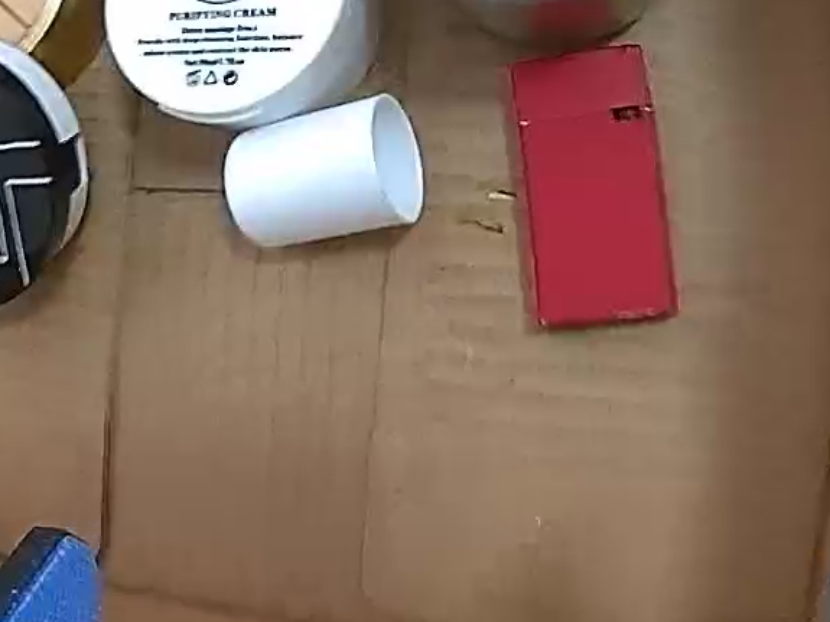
Planning a pinch grasp: is the red case narrower than the 20 millimetres finger gap?
no

Before I go further, how long is the red case? Reply in plain English.
Estimated 67 millimetres.

Roughly how far is the red case at 586,158 from the cardboard box at 466,595 in the actual scene? Reply in plain English.
My estimate is 116 millimetres.

